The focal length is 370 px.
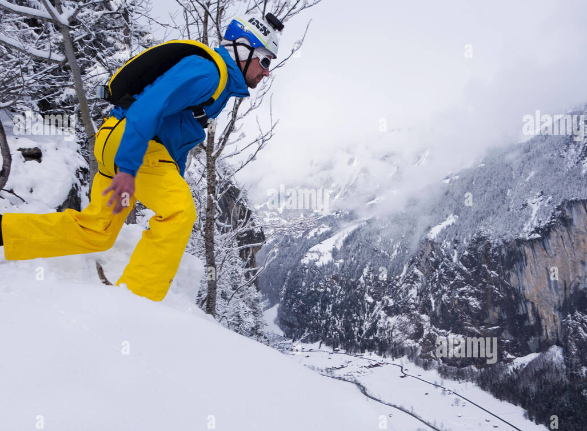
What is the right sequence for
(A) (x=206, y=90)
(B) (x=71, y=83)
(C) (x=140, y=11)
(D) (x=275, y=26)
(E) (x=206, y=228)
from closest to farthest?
(A) (x=206, y=90) < (D) (x=275, y=26) < (E) (x=206, y=228) < (C) (x=140, y=11) < (B) (x=71, y=83)

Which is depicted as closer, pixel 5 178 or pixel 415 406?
pixel 5 178

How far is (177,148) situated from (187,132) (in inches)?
5.4

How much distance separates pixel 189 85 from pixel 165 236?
37.5 inches

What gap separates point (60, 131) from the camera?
10500 millimetres

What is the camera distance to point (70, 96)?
10.1 m

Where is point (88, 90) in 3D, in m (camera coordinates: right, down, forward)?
(-4.31, -2.62, 7.89)

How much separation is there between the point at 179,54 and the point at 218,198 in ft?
13.0

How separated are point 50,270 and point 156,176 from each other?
1.40 metres

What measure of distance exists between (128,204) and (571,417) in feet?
344

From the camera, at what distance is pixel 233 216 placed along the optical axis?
7779mm

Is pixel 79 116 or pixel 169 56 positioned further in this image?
pixel 79 116

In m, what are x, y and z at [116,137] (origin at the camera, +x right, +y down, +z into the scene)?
(-1.15, -0.50, 2.41)

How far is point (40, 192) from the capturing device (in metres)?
7.65

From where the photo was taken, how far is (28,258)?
8.16 ft

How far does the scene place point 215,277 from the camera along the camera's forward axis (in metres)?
5.86

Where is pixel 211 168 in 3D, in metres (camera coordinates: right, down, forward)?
(-1.33, -0.75, 5.98)

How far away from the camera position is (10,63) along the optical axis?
698 cm

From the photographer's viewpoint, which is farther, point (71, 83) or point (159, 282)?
point (71, 83)

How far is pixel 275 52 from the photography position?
9.41 feet

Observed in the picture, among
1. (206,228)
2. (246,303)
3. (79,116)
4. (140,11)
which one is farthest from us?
(246,303)

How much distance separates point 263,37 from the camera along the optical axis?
9.16 feet

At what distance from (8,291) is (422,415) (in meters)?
86.8
